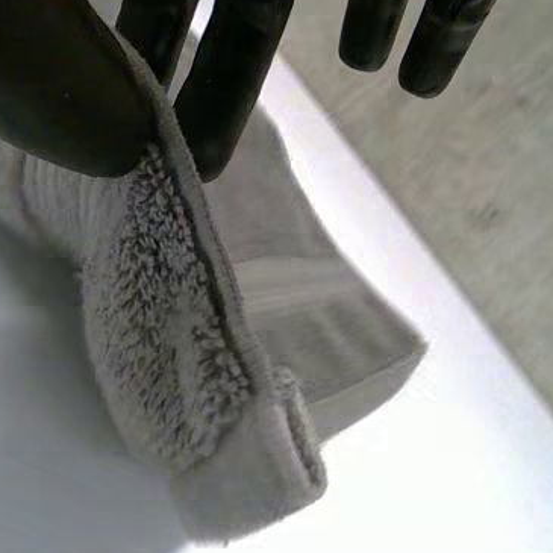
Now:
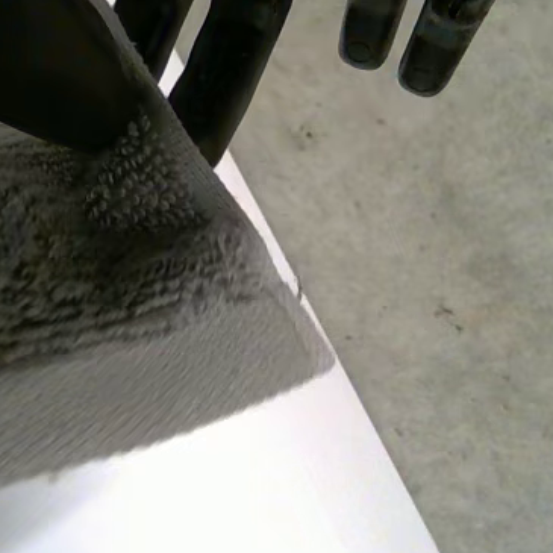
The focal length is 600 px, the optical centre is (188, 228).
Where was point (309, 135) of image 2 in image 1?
[495, 214]
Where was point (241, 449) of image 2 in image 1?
[496, 507]
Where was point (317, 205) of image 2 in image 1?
[512, 276]
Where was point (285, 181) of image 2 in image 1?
[477, 257]
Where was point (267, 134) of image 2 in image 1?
[452, 216]
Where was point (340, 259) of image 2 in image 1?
[543, 325]
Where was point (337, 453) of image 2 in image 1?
out of view
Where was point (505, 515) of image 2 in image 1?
out of view
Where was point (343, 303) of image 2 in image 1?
out of view
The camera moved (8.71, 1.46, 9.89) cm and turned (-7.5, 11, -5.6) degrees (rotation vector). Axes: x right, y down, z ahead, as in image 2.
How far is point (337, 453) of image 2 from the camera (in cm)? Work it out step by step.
Same point in image 1: out of view, so can't triangulate
Estimated depth ~ 48.6 cm
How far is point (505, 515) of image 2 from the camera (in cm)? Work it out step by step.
Same point in image 1: out of view, so can't triangulate
Estimated depth ~ 51.0 cm
